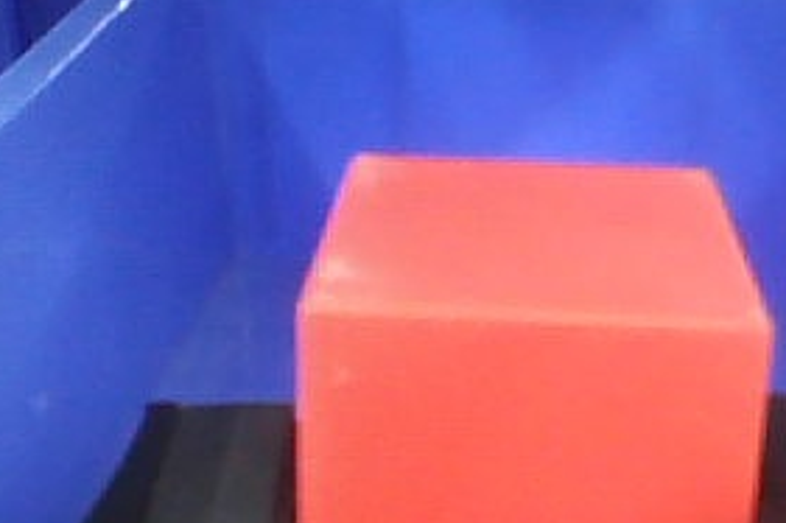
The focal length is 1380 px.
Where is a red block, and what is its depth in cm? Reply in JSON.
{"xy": [535, 392], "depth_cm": 10.4}
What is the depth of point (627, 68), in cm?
60.4
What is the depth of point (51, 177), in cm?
48.7
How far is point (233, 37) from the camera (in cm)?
62.5
